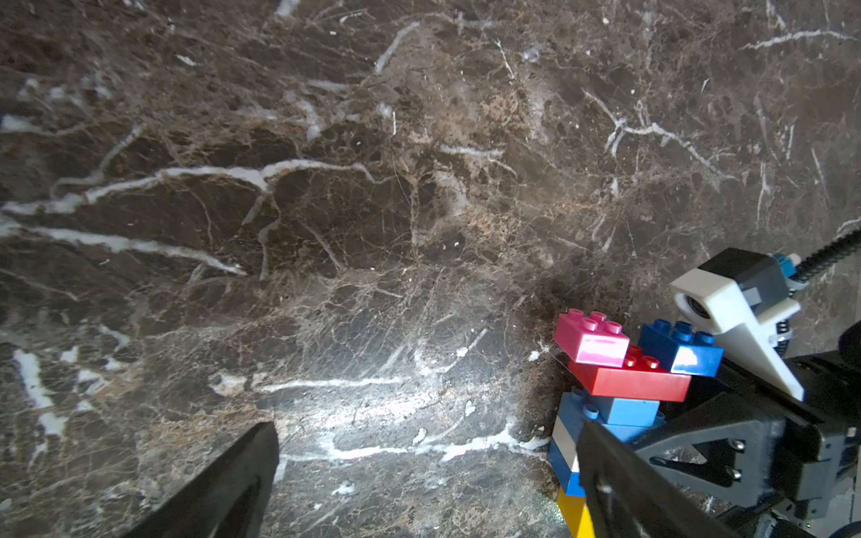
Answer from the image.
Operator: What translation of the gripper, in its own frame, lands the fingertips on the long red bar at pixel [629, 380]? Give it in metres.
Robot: 0.129 metres to the right / 0.056 metres down / 0.078 metres forward
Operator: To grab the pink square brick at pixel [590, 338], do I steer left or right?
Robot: right
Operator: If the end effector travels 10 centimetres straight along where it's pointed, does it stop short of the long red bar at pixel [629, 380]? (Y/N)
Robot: N
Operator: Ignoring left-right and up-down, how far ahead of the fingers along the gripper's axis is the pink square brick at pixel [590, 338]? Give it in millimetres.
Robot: 84 millimetres
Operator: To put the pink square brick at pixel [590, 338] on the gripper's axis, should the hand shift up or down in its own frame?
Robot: down
